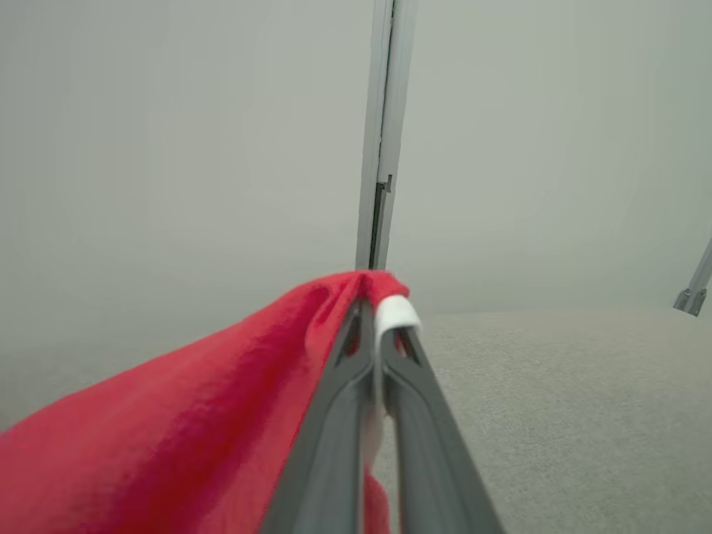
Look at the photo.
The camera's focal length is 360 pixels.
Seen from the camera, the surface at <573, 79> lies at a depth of 70.4 centimetres.
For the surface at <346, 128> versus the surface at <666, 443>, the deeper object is the surface at <346, 128>.
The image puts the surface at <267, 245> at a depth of 71.5 centimetres.
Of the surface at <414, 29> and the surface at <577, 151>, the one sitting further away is the surface at <577, 151>.
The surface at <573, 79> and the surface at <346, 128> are 47.2 centimetres apart.
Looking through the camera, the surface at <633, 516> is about 21.9 centimetres away.
